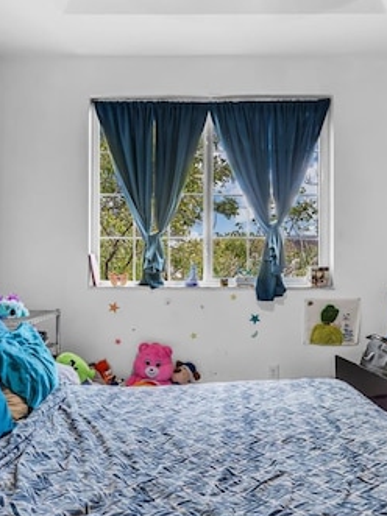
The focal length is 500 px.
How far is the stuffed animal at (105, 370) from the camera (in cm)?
370.5
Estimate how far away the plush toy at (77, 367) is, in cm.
343.6
